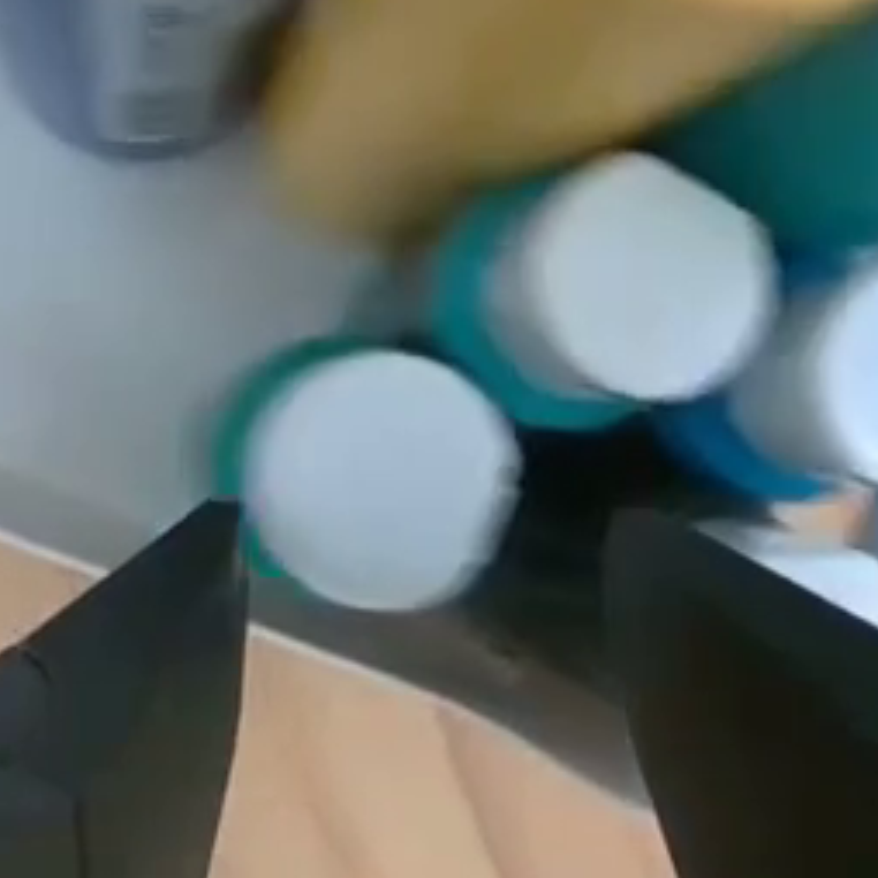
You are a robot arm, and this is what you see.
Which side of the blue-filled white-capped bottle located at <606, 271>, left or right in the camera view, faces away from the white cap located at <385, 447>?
right

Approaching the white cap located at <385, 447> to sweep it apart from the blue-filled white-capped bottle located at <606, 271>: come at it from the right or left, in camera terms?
right

